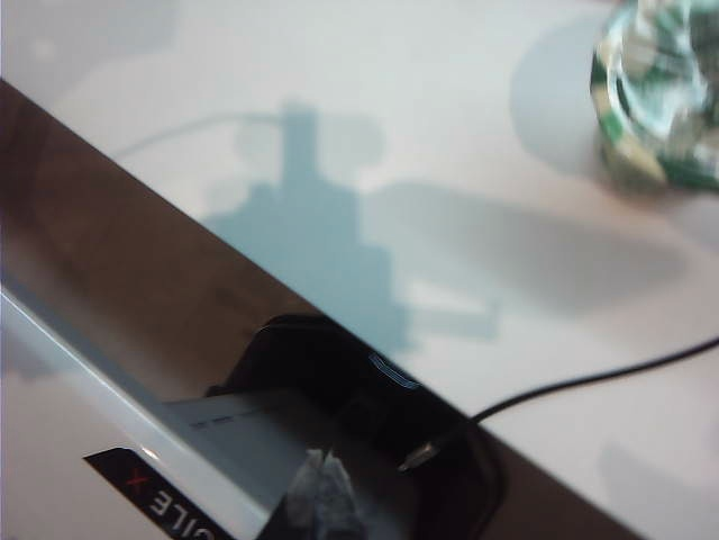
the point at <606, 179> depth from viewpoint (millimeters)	268
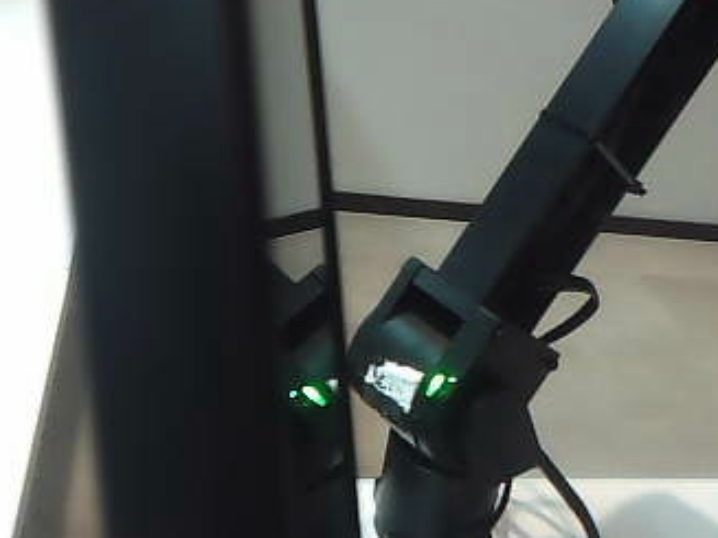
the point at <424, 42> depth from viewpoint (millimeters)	2247
